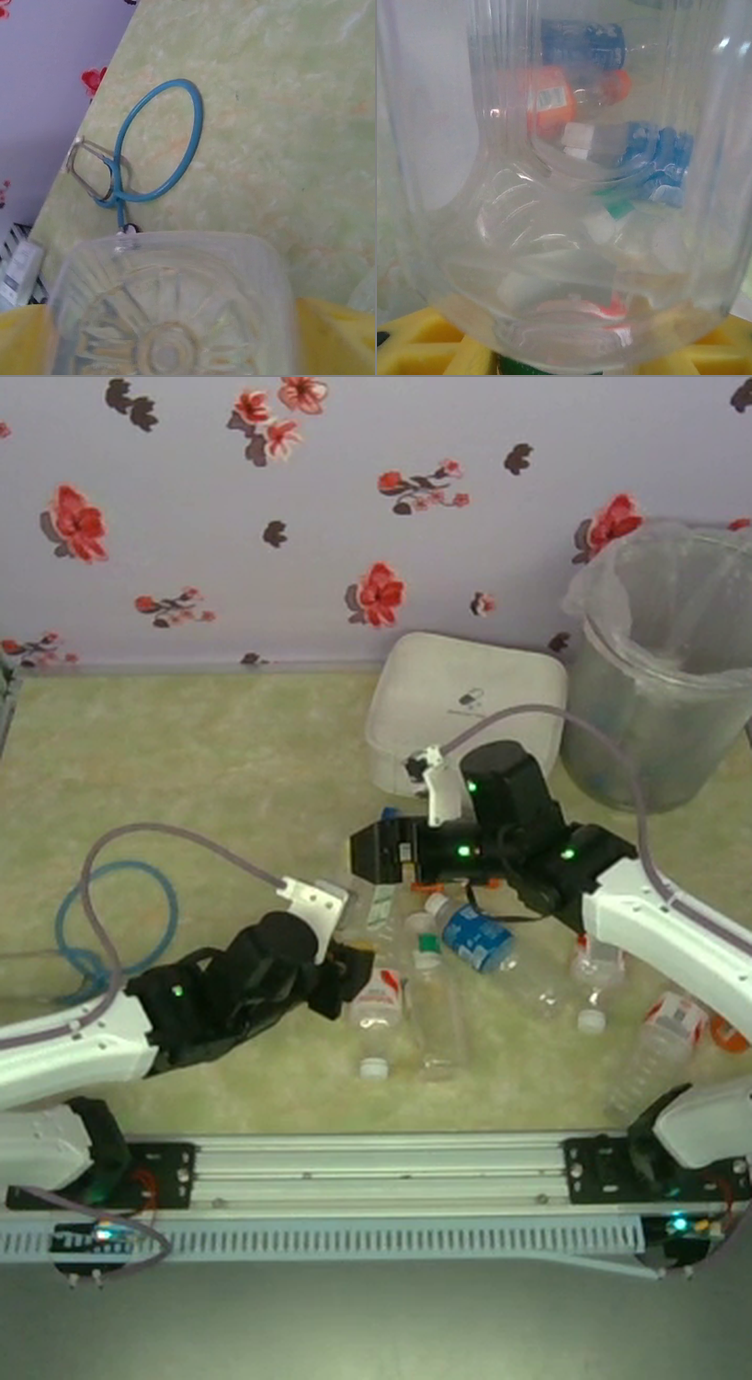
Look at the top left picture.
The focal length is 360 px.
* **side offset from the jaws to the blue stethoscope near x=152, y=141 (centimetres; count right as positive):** -1.7
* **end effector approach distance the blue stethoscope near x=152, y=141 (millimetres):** 380
